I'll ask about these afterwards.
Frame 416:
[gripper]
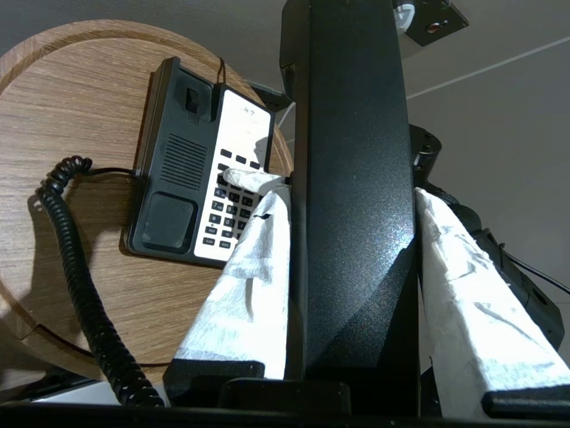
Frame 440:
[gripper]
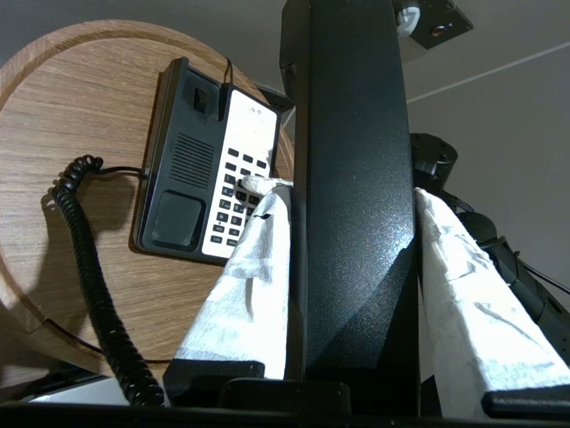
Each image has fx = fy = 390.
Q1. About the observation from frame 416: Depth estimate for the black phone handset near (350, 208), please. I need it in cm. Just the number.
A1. 10.6

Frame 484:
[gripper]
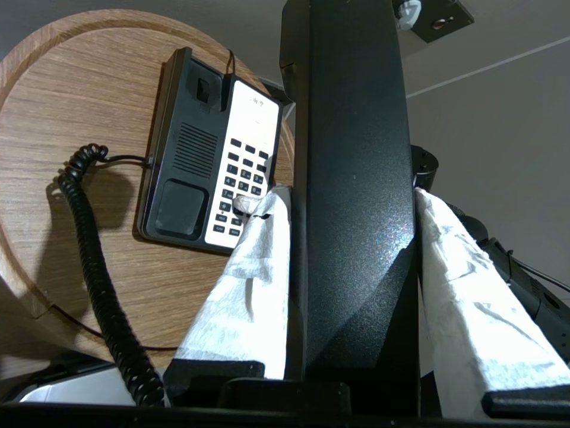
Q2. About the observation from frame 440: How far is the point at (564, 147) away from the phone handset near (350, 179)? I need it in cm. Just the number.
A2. 83.1

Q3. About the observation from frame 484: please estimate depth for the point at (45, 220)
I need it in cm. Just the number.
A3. 37.2

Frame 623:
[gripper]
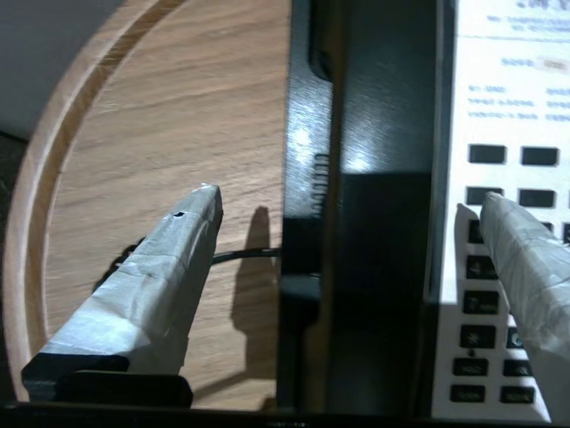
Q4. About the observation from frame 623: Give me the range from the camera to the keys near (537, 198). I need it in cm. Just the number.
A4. 15.1

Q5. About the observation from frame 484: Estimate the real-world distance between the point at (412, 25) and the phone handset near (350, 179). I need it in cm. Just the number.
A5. 60.4

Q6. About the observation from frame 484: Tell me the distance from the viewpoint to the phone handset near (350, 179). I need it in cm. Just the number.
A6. 11.0

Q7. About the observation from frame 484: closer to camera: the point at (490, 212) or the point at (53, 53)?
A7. point at (53, 53)

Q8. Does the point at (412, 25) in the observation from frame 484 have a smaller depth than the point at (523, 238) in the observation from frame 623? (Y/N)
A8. N

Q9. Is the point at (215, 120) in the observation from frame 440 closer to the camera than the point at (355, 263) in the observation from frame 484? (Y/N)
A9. N

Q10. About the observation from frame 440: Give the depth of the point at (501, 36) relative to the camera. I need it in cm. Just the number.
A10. 70.0

